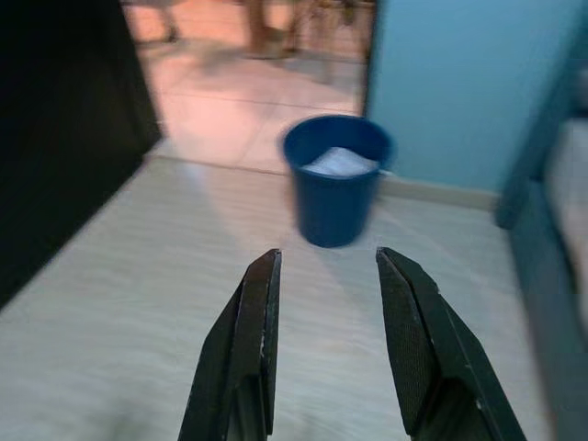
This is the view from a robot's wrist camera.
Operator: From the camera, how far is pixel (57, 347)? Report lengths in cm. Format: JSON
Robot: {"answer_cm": 86}
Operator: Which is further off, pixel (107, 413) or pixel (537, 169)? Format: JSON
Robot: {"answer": "pixel (537, 169)"}
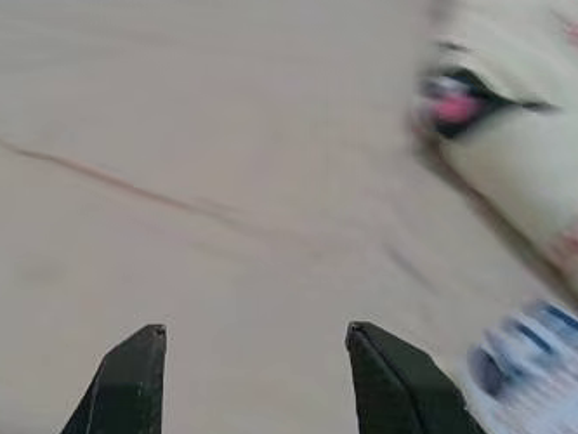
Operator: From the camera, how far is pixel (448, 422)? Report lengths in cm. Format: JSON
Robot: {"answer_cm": 8}
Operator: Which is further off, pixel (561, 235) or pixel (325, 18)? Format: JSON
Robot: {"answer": "pixel (325, 18)"}
